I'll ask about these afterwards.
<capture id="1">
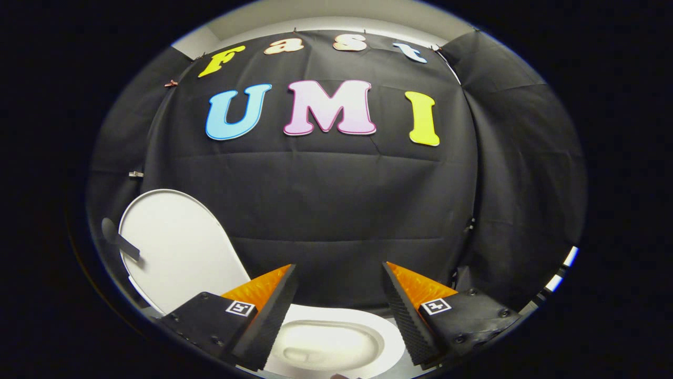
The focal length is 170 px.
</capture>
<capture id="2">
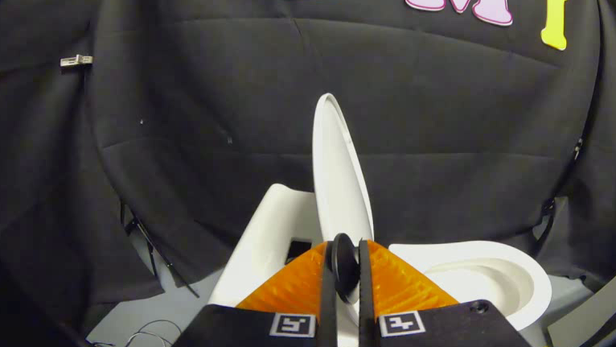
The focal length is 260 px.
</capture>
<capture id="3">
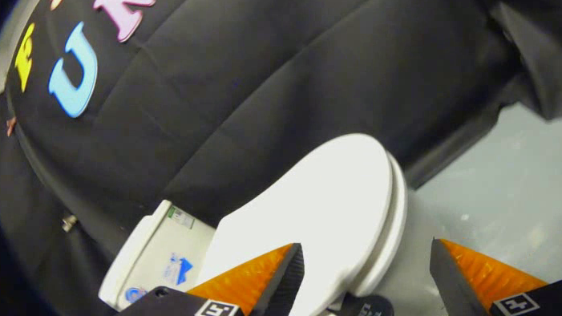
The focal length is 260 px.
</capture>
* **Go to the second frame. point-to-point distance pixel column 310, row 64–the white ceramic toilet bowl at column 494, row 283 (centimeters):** 81.0
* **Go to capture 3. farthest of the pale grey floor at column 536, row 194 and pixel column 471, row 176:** pixel column 471, row 176
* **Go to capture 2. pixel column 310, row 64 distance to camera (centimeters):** 58.9
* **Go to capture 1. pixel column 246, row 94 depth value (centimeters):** 55.2
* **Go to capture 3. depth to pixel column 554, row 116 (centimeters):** 43.6
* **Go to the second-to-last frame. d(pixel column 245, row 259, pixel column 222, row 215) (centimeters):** 57.0
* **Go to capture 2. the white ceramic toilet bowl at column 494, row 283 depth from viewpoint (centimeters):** 50.7
